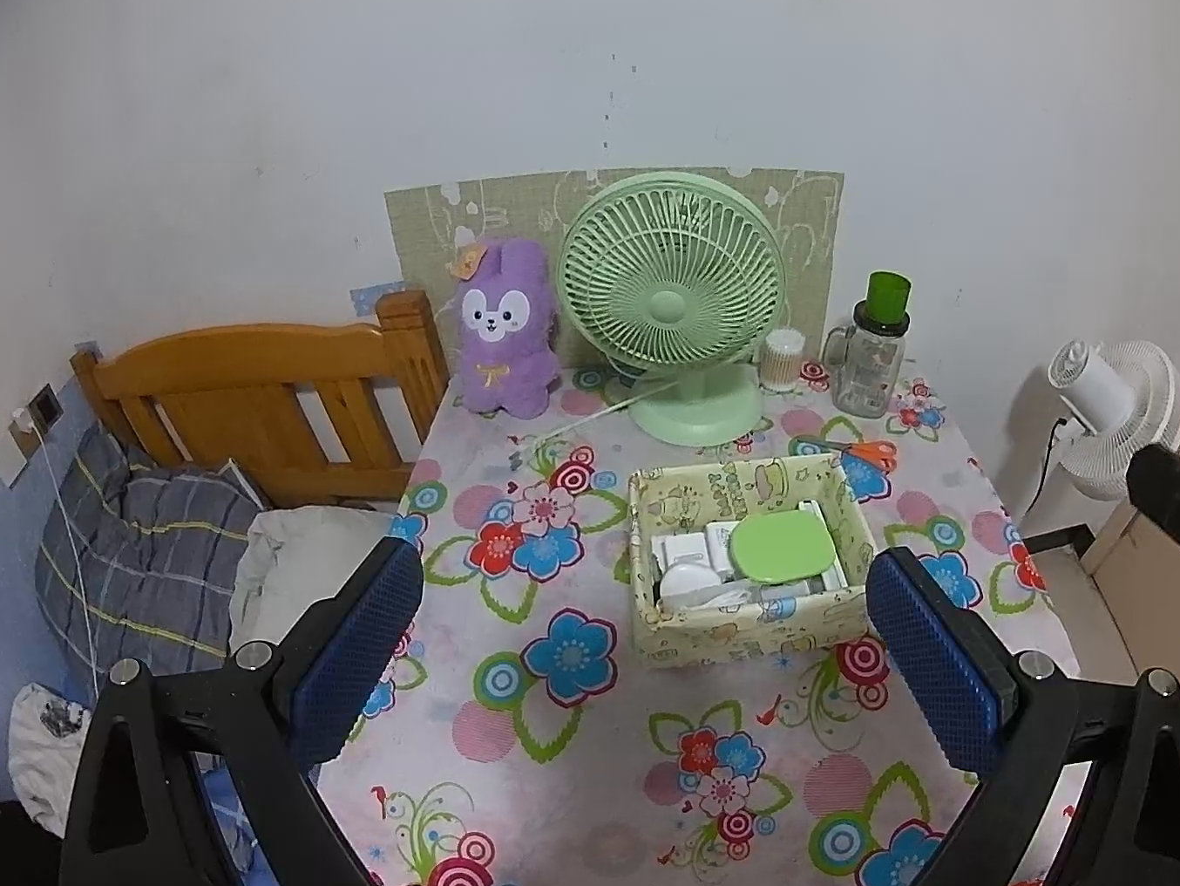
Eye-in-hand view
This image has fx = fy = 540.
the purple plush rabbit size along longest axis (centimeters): 22.4
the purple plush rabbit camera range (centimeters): 63.2
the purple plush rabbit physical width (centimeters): 11.6
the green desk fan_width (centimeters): 21.4
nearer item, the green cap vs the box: box
